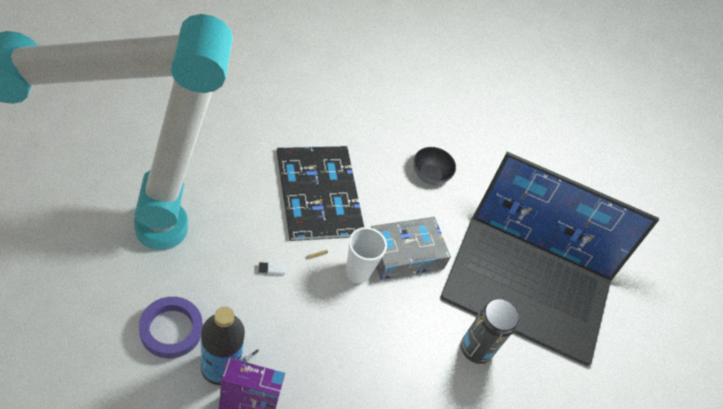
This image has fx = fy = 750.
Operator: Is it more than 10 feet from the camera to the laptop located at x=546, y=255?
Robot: no
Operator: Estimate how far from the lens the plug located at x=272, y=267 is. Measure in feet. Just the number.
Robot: 4.8
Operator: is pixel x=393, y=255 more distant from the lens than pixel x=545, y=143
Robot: no
